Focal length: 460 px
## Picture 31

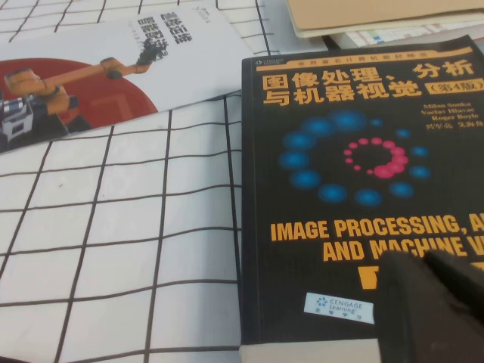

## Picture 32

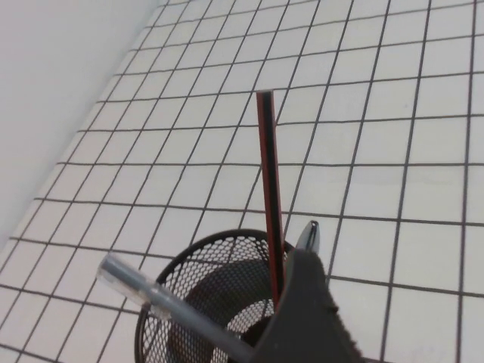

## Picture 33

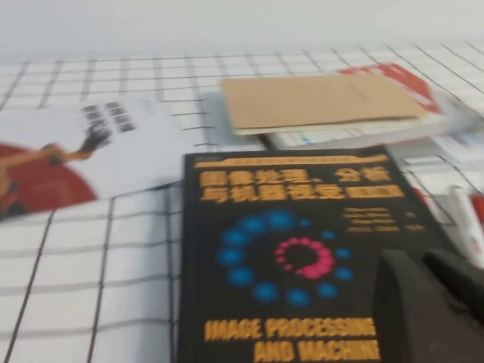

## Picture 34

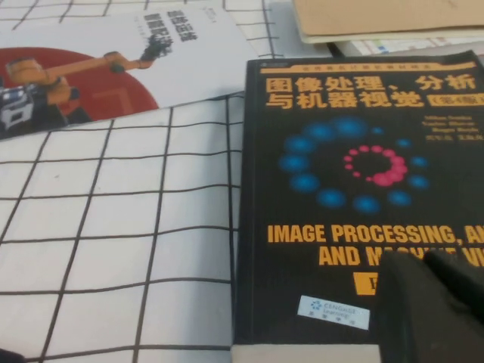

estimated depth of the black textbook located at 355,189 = 27.3 cm
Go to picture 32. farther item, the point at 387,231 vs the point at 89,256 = The point at 89,256
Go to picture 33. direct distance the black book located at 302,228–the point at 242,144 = 18.4 cm
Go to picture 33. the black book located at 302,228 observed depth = 33.4 cm
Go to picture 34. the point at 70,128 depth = 38.1 cm
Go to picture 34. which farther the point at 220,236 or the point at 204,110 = The point at 204,110
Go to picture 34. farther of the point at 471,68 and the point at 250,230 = The point at 471,68
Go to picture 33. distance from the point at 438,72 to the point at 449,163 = 26.0 cm
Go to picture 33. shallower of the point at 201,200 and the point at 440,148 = The point at 201,200
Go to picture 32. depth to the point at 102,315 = 34.6 cm
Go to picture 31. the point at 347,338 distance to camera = 20.2 cm
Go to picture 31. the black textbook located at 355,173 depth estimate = 27.9 cm
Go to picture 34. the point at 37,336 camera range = 23.9 cm
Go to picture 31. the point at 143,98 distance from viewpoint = 42.0 cm
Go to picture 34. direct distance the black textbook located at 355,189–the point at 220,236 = 8.8 cm
